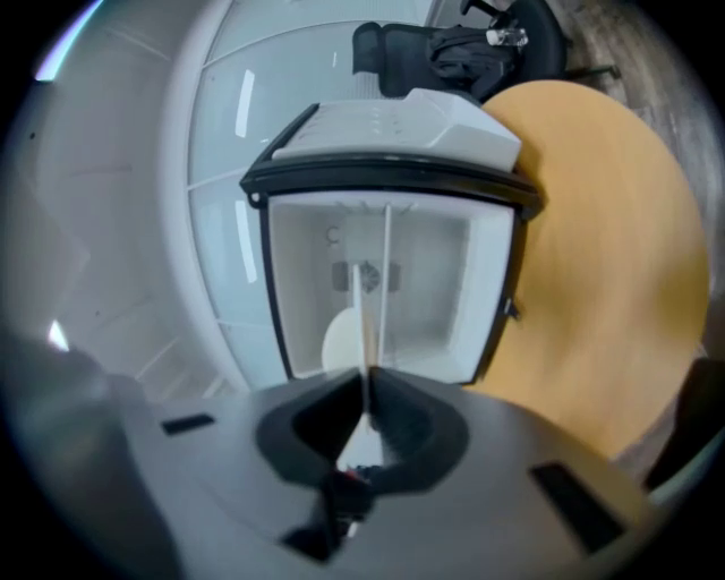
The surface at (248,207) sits 0.86 meters from the camera.
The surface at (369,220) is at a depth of 0.43 meters.
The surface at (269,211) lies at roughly 0.25 meters from the camera.
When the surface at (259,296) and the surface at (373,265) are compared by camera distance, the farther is the surface at (259,296).
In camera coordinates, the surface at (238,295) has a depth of 1.11 meters.
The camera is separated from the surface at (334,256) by 0.47 meters.
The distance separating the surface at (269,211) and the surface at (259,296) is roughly 1.04 meters.
